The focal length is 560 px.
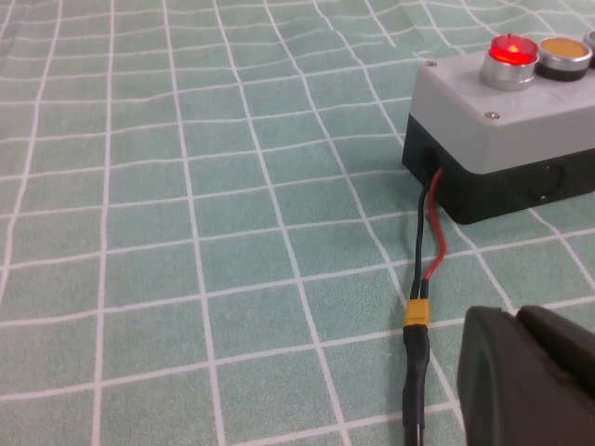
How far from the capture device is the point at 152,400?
0.775 feet

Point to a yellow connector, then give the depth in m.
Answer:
[418, 313], 0.261 m

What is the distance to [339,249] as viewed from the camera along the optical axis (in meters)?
0.30

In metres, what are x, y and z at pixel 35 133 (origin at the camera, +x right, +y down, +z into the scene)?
(-0.170, -0.065, 0.378)

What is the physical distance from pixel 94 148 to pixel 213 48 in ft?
0.51

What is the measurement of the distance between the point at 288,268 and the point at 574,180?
0.559 ft

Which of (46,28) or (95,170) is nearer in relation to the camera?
(95,170)

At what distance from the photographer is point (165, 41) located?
479mm

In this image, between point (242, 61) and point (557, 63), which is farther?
point (242, 61)

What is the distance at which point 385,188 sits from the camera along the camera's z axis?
33.8cm

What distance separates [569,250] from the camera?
0.975 ft

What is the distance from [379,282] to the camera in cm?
28.3

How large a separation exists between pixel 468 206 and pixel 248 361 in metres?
0.15

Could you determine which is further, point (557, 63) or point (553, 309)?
point (557, 63)

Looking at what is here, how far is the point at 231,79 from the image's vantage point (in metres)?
0.43

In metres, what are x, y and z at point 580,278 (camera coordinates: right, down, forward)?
(0.144, 0.024, 0.283)

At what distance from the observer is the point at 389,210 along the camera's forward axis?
32.3 centimetres

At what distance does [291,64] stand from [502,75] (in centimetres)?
19.9
